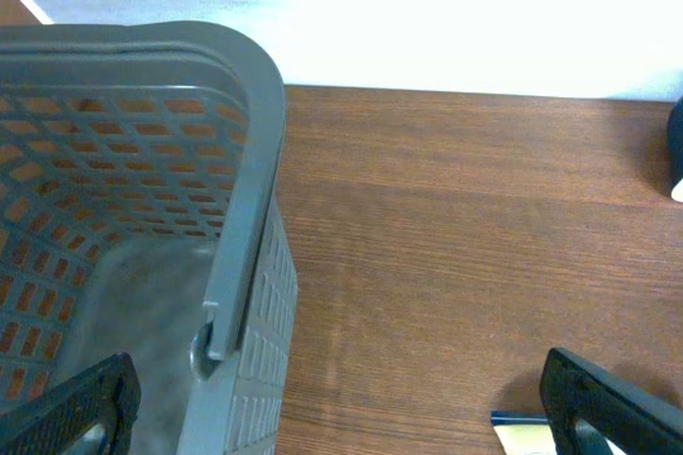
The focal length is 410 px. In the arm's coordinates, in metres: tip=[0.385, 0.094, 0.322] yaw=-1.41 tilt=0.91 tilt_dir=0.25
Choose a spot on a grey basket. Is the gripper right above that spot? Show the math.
Grey basket: pixel (111, 124)
Spot straight below the gripper: (380, 412)
Error right in the image ≈ -0.208 m
Error up in the image ≈ 0.209 m
Image right, in the arm's axes = (cos(yaw), sin(yaw)) = (cos(-1.41), sin(-1.41)) = (0.160, -0.987)
Image up, in the arm's axes = (-sin(yaw), cos(yaw)) = (0.987, 0.160)
Move = error right × image right + error up × image up = -0.208 × (0.160, -0.987) + 0.209 × (0.987, 0.160) = (0.173, 0.239) m
New position = tip + move = (0.385, 0.094) + (0.173, 0.239) = (0.558, 0.333) m
Distance to move = √(0.173² + 0.239²) = 0.295 m
Lined up (within 0.02 m)? 0.295 ≥ 0.02, so no
